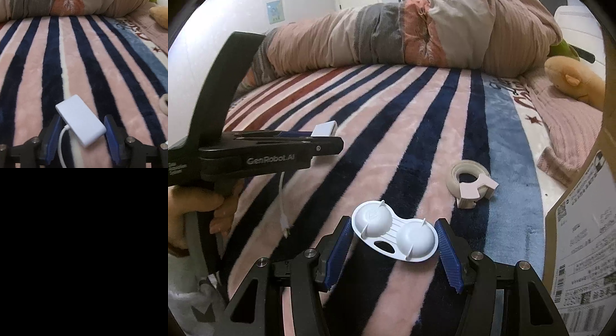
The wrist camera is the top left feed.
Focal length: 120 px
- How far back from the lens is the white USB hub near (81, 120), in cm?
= 11.0
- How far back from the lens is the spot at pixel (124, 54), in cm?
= 26.2
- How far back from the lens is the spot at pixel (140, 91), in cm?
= 18.7
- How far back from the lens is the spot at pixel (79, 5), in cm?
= 36.7
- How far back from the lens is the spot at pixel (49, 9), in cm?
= 35.5
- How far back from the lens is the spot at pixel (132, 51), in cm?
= 28.2
